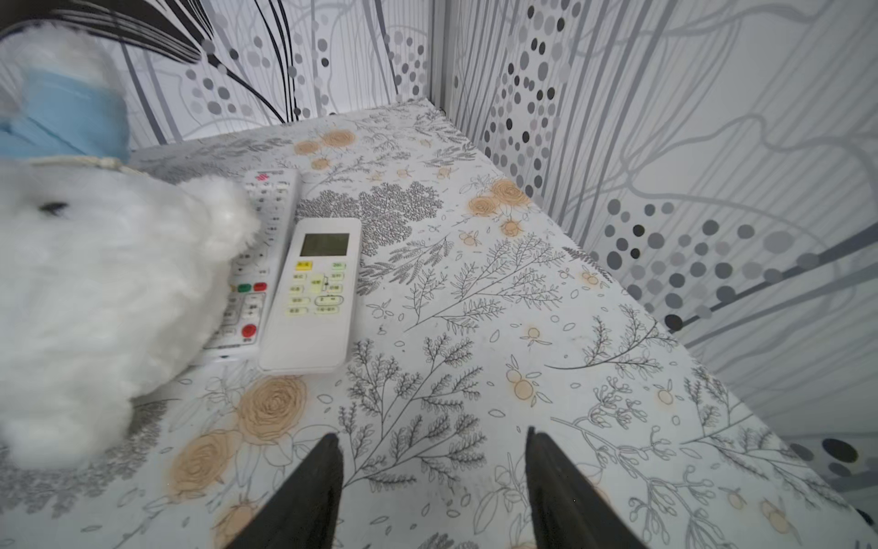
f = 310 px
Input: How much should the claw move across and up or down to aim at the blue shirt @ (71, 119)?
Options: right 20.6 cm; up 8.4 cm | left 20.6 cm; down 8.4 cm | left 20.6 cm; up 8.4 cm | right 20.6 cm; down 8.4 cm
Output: left 20.6 cm; up 8.4 cm
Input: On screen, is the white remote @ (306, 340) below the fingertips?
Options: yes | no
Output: no
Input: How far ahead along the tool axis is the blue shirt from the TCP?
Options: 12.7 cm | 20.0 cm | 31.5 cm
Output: 12.7 cm
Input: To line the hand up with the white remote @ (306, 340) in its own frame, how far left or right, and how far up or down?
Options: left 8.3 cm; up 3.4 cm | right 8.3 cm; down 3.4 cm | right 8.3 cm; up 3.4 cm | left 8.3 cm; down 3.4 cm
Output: left 8.3 cm; down 3.4 cm
